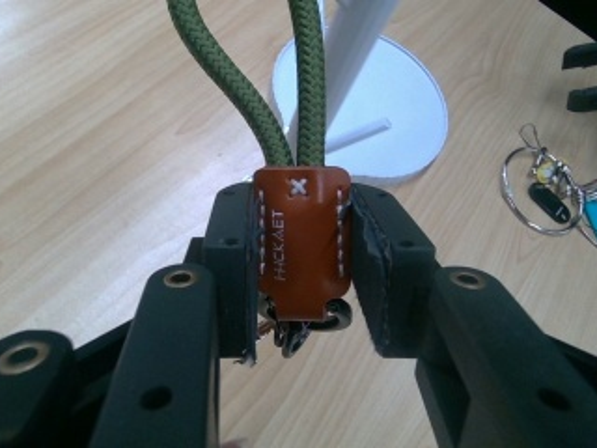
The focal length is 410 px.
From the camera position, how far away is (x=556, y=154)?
1.407 feet

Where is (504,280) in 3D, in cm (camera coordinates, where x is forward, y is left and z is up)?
(35.0, -17.3, -4.8)

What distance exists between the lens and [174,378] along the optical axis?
0.174ft

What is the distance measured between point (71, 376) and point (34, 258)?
0.784 feet

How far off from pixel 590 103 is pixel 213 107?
0.36 m

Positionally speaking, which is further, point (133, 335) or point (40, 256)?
point (40, 256)

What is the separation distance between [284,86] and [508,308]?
31.5 cm

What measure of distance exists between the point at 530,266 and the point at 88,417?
38.3 centimetres

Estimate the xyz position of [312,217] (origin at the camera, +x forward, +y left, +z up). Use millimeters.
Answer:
(105, -3, 2)

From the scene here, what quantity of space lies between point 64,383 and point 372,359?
0.26 meters

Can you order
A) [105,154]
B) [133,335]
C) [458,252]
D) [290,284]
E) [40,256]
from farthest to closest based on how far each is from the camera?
[458,252] → [105,154] → [40,256] → [290,284] → [133,335]

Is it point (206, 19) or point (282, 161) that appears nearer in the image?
point (282, 161)

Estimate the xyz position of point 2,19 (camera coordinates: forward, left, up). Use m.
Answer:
(0.312, 0.241, 0.167)

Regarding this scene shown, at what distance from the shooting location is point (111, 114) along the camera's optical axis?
0.31 m

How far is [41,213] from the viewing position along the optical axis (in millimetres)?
265

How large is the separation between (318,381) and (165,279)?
227 millimetres

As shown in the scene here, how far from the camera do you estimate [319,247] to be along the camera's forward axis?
106mm

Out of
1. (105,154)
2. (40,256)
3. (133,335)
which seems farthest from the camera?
(105,154)

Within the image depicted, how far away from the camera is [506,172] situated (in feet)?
1.31

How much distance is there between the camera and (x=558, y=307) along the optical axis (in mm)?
354

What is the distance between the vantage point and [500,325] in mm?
66

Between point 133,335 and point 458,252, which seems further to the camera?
point 458,252

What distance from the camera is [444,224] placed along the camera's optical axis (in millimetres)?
355
